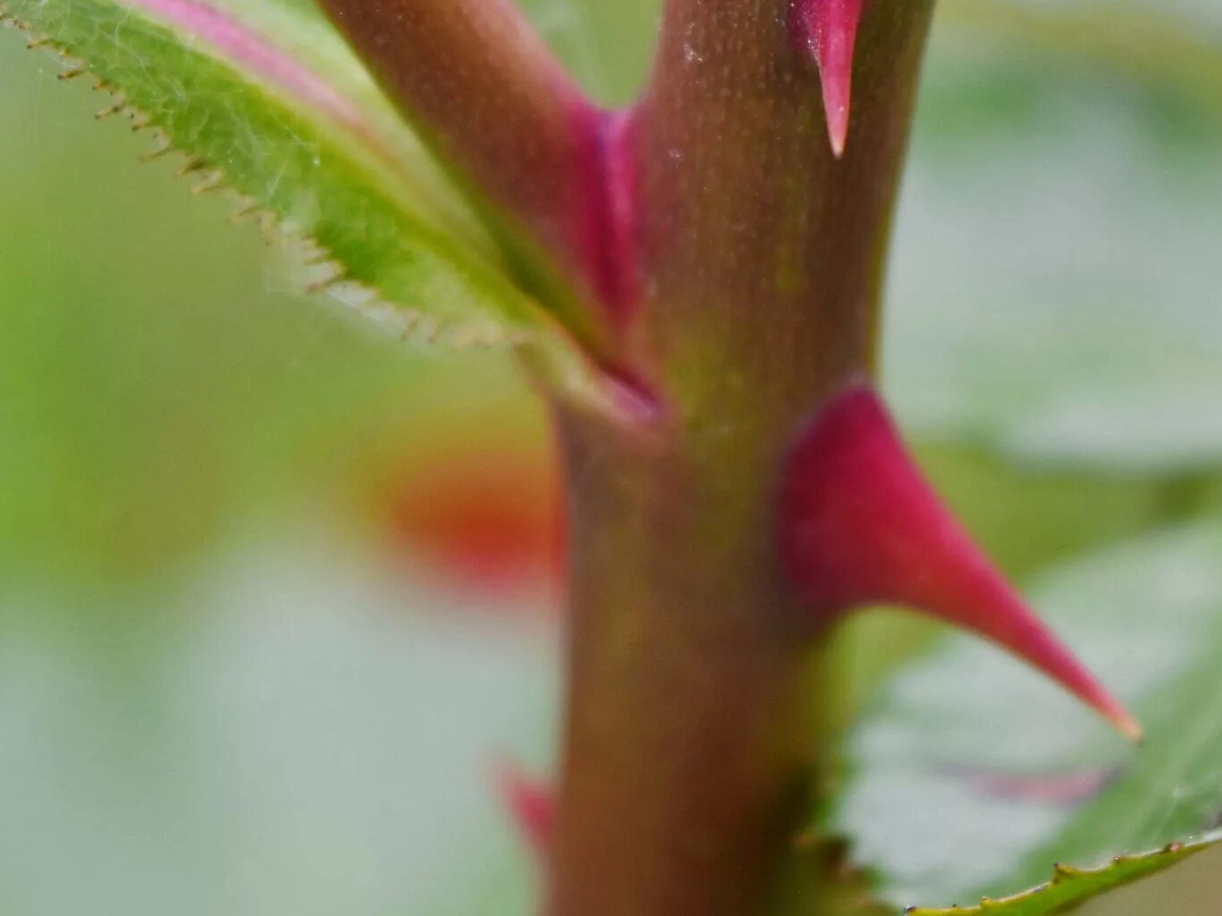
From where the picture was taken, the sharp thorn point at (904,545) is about 80 mm away.
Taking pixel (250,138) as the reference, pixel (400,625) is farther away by 95 mm.
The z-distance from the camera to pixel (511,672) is 169 mm.
